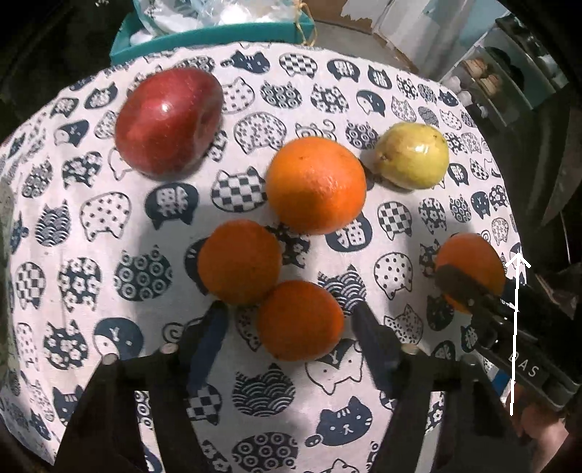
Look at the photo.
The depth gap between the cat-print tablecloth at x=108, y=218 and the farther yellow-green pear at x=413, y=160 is 0.021 m.
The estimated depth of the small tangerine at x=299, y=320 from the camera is 0.099 m.
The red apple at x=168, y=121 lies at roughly 0.086 m from the camera.
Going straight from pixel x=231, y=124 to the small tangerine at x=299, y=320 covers 0.149 m.
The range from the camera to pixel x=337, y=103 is 0.182 m.
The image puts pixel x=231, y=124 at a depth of 0.153 m.
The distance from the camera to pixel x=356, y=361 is 0.133 m.
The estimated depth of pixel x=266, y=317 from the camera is 0.105 m.
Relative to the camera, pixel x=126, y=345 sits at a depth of 0.101 m.
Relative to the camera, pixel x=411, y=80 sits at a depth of 0.211 m.
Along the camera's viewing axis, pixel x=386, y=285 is 0.156 m out.
